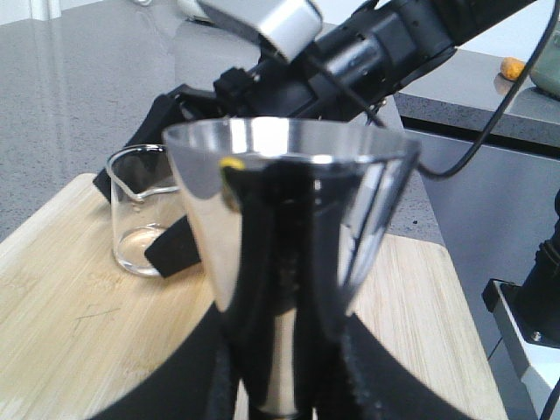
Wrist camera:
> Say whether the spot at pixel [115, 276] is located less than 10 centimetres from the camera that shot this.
nope
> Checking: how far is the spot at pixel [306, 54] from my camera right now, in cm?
around 25.4 centimetres
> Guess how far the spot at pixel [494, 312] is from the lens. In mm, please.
around 470 millimetres
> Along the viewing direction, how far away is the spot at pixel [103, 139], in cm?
around 41.9 centimetres
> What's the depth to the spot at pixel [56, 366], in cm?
around 19.2 centimetres
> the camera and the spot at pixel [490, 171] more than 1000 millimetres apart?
nope
